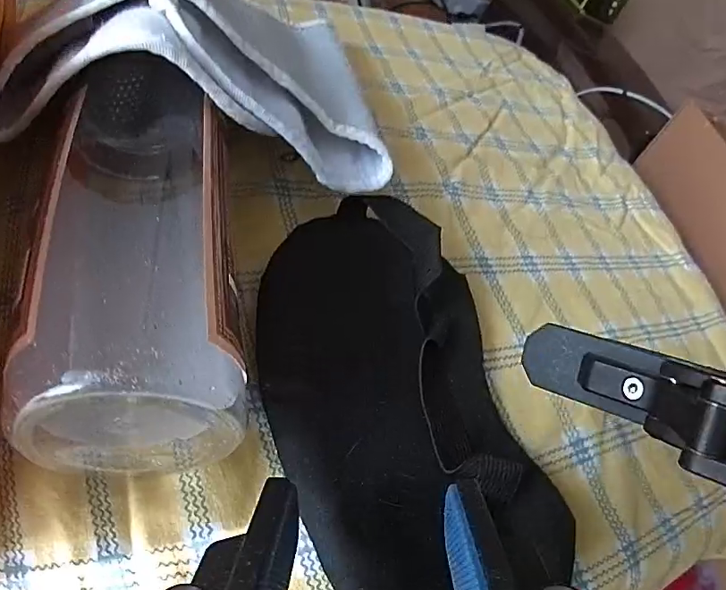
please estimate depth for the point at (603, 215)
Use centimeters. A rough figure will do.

Approximately 31 centimeters.

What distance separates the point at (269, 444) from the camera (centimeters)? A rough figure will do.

Approximately 16 centimeters.

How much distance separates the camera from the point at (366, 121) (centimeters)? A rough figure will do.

Approximately 22 centimeters.

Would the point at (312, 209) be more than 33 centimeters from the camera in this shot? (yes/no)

No.

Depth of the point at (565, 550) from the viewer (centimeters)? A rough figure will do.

Approximately 16 centimeters.

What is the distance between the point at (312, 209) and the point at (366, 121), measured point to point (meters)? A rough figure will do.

Approximately 0.04 meters.

